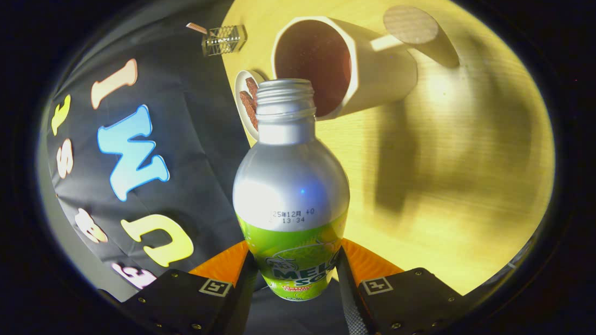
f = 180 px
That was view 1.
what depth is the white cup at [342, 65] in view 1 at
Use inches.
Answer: Approx. 6.2 inches.
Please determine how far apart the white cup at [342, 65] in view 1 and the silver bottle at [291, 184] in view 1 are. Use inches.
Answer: Approx. 6.5 inches.
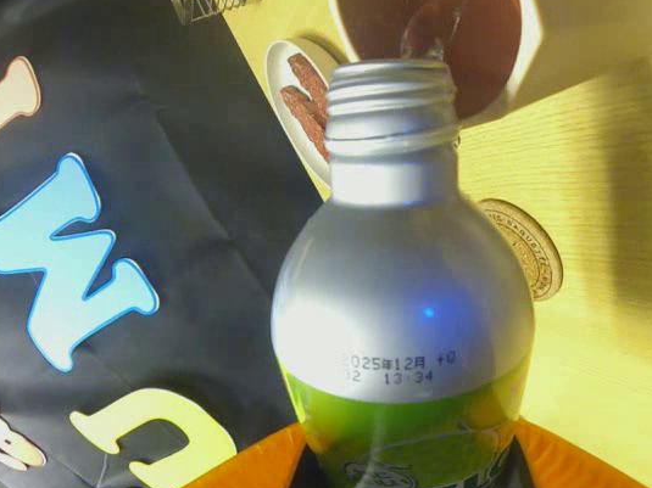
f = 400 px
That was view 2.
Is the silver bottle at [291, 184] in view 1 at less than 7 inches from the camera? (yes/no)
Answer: Yes.
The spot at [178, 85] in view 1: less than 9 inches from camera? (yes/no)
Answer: No.
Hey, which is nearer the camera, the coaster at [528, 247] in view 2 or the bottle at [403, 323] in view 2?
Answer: The bottle.
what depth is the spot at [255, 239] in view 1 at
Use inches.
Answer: Approx. 3.5 inches.
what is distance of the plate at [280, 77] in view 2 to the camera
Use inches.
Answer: Approx. 18.8 inches.
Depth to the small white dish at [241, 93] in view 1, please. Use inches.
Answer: Approx. 18.1 inches.
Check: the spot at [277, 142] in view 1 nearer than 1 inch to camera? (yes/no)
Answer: No.
